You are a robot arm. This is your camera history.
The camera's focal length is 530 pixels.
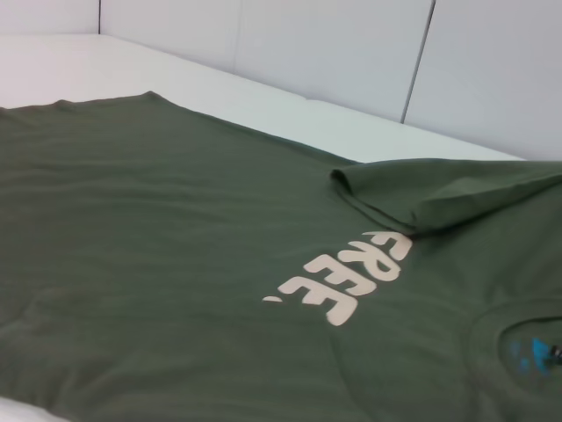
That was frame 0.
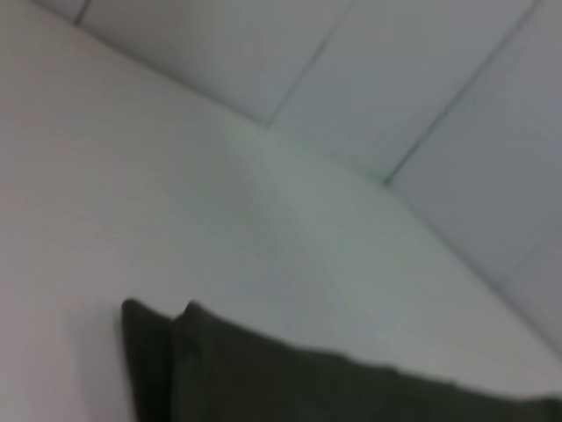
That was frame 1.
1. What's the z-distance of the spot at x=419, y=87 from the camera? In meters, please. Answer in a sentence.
The scene depth at the spot at x=419, y=87 is 1.161 meters.
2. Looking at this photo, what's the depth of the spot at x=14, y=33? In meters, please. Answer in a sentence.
The image puts the spot at x=14, y=33 at a depth of 0.687 meters.
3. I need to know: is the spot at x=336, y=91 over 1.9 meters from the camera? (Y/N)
N
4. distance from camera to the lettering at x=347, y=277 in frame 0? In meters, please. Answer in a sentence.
The image puts the lettering at x=347, y=277 in frame 0 at a depth of 0.419 meters.
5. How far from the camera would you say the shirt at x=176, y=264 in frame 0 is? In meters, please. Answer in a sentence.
Relative to the camera, the shirt at x=176, y=264 in frame 0 sits at a depth of 0.401 meters.
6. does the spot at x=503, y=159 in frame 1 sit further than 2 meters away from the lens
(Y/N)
N
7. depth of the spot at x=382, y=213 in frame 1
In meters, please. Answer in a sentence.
The range from the camera to the spot at x=382, y=213 in frame 1 is 1.086 meters.
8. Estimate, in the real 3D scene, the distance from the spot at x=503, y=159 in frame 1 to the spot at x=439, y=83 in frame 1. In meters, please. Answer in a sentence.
The straight-line distance between the spot at x=503, y=159 in frame 1 and the spot at x=439, y=83 in frame 1 is 0.217 meters.
